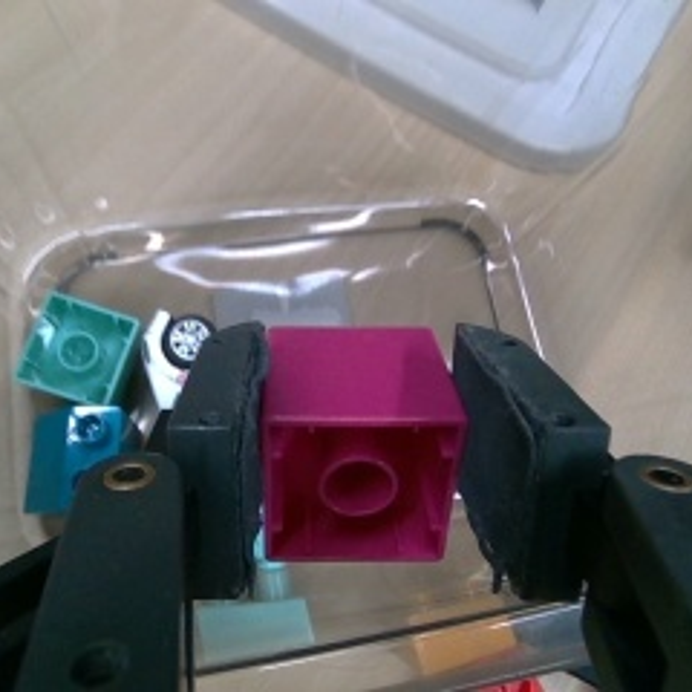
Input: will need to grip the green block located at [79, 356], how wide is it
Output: about 35 mm
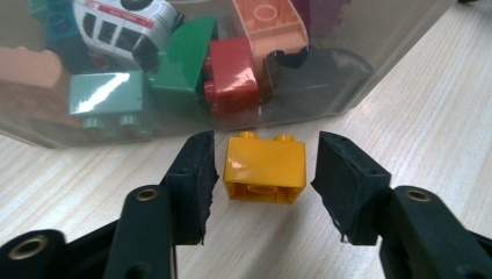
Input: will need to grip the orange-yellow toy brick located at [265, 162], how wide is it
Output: about 29 mm
